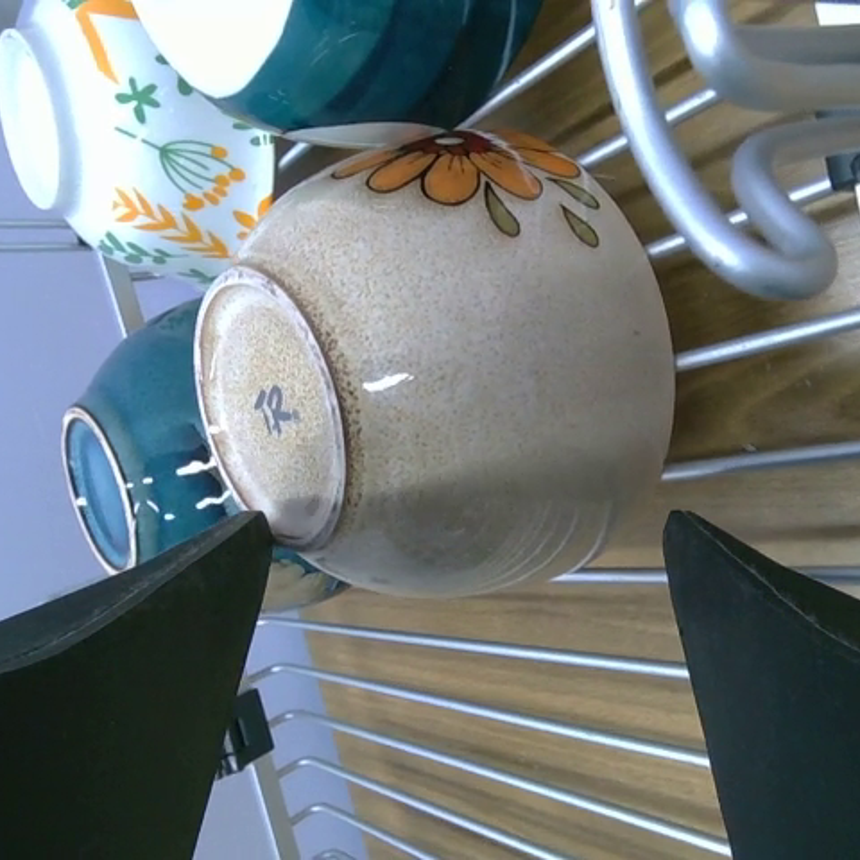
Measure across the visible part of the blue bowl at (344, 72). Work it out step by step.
Physical size ≈ 7.4 cm
Edge pixels: (178, 73), (504, 73)
Apparent size = 504 − 178 = 326 px
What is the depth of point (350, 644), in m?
0.365
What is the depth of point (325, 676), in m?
0.367
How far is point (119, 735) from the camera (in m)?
0.091
